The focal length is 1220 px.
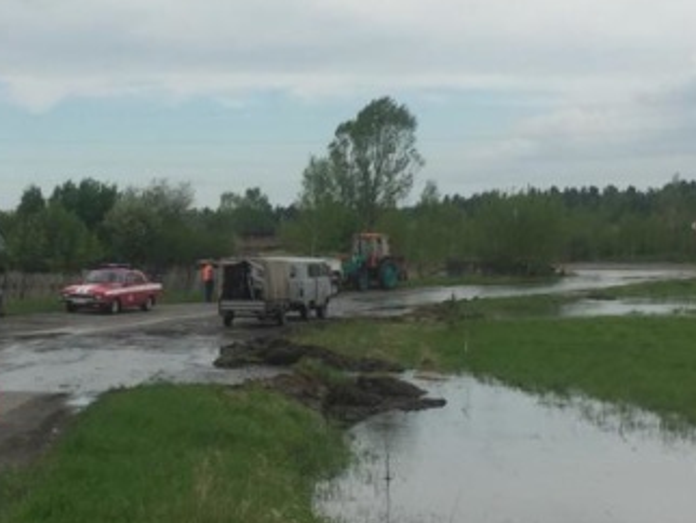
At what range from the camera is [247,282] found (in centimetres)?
3595

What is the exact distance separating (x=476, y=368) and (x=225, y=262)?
1298 centimetres

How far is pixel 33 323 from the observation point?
37.8 m

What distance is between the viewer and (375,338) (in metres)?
31.8

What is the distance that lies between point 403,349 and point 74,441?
1780 cm

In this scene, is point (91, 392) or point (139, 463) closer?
point (139, 463)

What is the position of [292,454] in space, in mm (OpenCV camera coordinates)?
(-677, 2331, 14640)

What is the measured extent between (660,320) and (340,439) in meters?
22.9

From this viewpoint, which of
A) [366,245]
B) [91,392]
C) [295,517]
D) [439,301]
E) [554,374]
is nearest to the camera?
[295,517]

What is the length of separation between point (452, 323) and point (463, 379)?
1339cm

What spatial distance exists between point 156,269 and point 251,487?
5879 centimetres

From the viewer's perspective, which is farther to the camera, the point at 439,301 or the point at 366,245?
the point at 366,245

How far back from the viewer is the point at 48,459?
11724 mm

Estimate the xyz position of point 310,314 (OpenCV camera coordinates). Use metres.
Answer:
(-1.27, 1.74, 39.74)

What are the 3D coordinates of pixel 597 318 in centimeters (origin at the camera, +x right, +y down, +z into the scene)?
(792, 184, 3970)

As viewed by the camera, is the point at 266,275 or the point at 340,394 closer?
the point at 340,394

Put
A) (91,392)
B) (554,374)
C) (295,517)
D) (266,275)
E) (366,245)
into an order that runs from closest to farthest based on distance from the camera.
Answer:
(295,517), (91,392), (554,374), (266,275), (366,245)

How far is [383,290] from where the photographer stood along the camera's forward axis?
207 feet

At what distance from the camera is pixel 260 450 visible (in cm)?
1390

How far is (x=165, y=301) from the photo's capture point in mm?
54472

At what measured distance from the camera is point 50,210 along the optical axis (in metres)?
76.6

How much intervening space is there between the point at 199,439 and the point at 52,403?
457 cm

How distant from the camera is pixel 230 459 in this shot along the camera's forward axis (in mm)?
12514
